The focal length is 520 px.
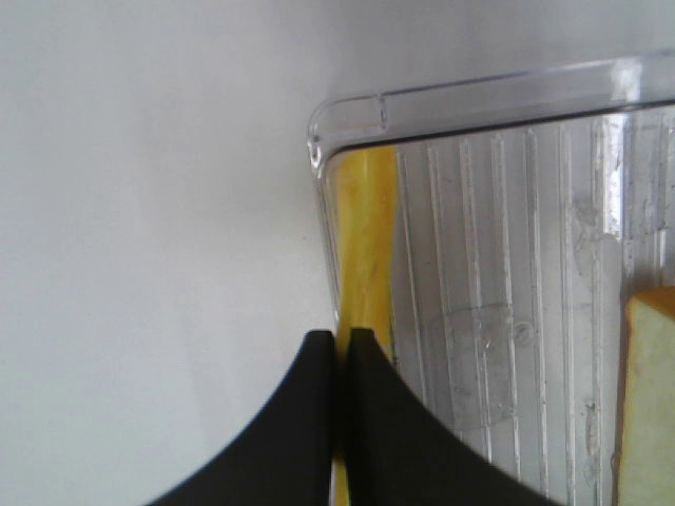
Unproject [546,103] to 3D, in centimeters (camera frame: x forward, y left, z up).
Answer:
(17.9, -7.2, 4.3)

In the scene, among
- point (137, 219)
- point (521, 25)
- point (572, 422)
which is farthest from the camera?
point (572, 422)

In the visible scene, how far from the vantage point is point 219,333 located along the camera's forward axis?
0.675 feet

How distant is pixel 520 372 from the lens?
0.21 metres

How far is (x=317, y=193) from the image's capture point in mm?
190

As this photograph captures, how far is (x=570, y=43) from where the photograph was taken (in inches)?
6.85

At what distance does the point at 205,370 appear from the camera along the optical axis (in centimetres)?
21.0

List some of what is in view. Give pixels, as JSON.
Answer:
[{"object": "cheese square", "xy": [366, 232]}]

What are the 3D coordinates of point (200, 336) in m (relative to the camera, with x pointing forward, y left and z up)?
(0.206, 0.053, -0.042)

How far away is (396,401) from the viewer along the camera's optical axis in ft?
0.28

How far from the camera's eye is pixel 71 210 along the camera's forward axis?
0.632 feet

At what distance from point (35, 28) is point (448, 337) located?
0.602ft

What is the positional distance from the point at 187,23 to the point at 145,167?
5.2cm

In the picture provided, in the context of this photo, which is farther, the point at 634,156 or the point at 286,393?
the point at 634,156

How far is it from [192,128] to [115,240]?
53 mm

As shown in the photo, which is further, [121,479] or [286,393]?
[121,479]

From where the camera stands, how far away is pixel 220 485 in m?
0.06
